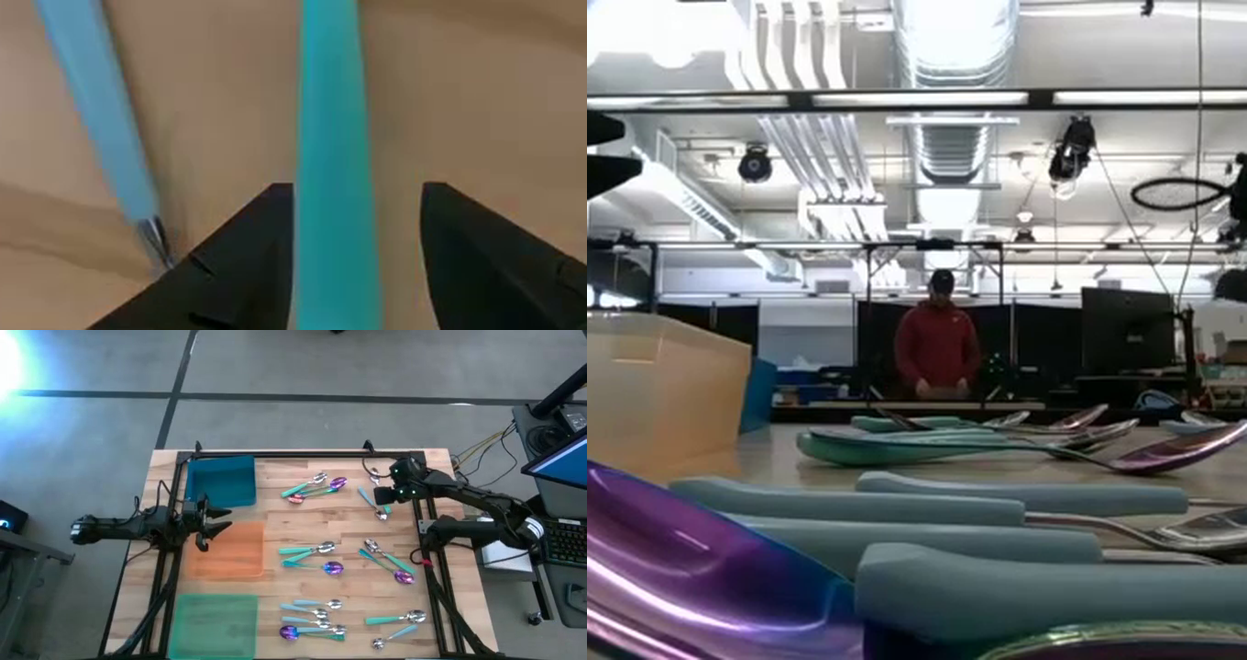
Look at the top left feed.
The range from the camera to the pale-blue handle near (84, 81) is 0.146 m.
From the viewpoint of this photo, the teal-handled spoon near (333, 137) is 0.130 m away.
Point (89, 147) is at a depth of 0.152 m.
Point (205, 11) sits 0.141 m from the camera.
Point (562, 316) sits 0.062 m from the camera.
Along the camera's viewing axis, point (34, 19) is 0.151 m out.
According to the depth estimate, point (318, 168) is 0.131 m from the camera.
